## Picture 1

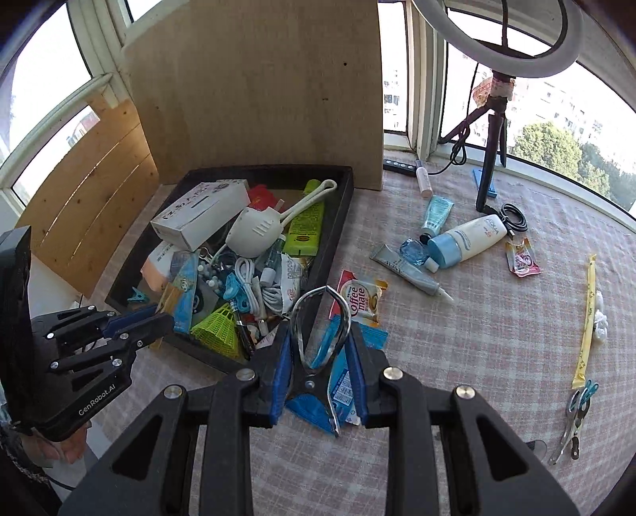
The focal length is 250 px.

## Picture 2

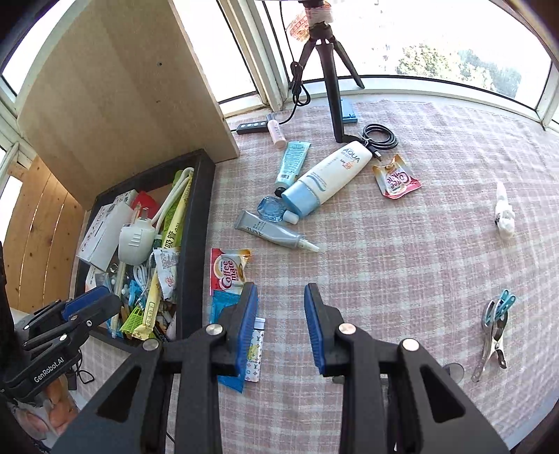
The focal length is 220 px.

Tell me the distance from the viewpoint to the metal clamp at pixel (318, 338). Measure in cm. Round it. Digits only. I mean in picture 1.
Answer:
27
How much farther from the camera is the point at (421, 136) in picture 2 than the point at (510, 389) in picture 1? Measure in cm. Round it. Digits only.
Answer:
9
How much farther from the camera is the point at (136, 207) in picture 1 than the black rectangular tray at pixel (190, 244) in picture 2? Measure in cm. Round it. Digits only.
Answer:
21
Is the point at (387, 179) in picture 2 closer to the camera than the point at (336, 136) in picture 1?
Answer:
Yes.
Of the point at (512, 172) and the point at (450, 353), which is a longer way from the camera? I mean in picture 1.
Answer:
point at (512, 172)
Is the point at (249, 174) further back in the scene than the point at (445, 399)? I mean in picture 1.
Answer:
Yes.
